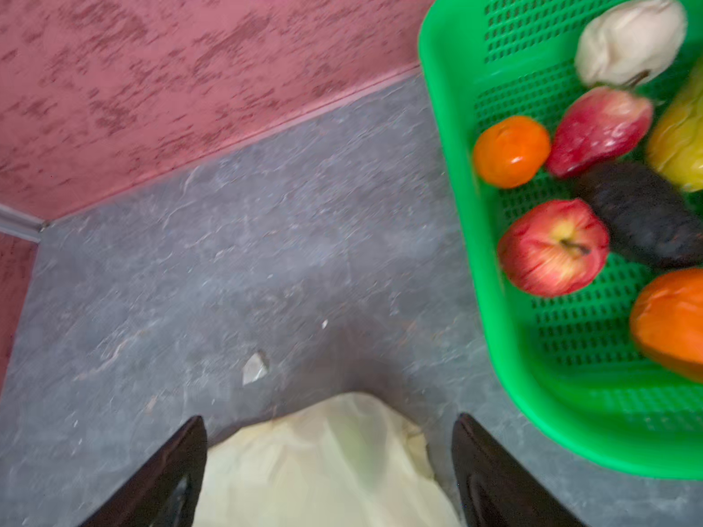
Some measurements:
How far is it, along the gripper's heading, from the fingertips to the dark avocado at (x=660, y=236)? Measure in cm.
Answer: 12.9 cm
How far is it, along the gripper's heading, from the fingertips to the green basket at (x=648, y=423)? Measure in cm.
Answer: 5.1 cm
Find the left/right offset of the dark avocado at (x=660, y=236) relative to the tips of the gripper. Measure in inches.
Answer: right by 9.2 in
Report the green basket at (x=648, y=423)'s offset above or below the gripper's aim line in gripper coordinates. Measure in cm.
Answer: down by 6.7 cm
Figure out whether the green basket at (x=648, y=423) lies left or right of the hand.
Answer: right
